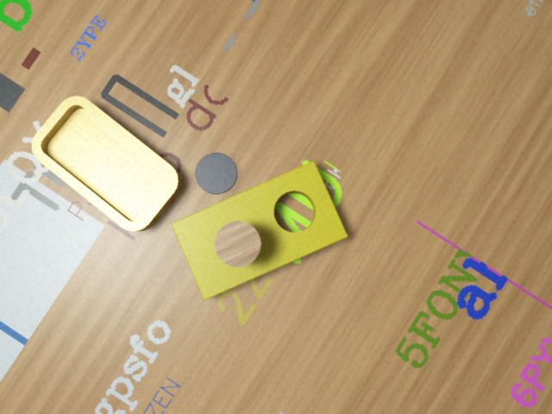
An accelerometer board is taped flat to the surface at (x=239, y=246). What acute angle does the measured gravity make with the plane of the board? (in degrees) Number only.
90

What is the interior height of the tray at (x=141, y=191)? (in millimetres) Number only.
8

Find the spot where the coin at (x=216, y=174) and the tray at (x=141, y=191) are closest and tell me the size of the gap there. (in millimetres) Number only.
8

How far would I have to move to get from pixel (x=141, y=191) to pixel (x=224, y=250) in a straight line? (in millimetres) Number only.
66

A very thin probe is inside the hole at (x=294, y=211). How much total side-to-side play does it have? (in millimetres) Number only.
21

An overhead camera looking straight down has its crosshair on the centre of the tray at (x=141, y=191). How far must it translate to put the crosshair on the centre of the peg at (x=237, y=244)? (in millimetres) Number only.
80

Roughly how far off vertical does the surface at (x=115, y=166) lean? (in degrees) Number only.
90

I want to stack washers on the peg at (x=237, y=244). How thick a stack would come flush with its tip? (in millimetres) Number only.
25

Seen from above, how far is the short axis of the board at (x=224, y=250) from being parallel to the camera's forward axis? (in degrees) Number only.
24

